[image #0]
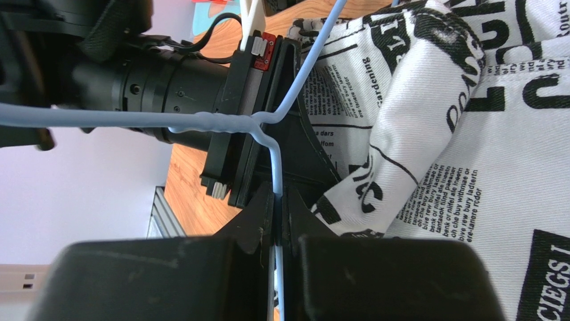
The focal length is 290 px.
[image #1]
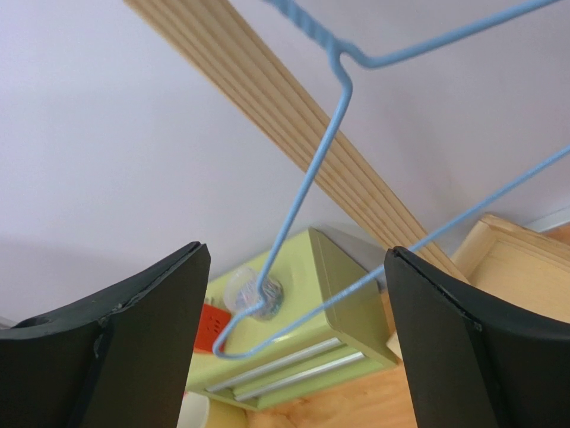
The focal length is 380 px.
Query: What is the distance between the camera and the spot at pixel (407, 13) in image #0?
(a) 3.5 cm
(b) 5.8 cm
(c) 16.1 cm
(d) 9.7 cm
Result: (c) 16.1 cm
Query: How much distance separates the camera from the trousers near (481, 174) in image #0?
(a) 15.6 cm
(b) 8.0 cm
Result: (a) 15.6 cm
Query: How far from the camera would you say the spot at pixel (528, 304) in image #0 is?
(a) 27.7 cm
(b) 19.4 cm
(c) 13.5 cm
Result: (c) 13.5 cm
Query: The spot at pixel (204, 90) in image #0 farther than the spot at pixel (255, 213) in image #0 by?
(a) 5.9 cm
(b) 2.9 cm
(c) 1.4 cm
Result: (a) 5.9 cm
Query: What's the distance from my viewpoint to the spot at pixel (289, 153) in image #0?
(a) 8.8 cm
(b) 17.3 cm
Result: (b) 17.3 cm
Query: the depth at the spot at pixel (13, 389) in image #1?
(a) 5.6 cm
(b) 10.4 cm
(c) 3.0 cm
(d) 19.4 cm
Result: (a) 5.6 cm
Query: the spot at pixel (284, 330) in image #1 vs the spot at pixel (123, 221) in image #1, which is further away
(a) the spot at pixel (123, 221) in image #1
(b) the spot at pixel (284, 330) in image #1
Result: (a) the spot at pixel (123, 221) in image #1
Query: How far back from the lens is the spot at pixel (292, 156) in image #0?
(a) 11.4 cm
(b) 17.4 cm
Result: (b) 17.4 cm
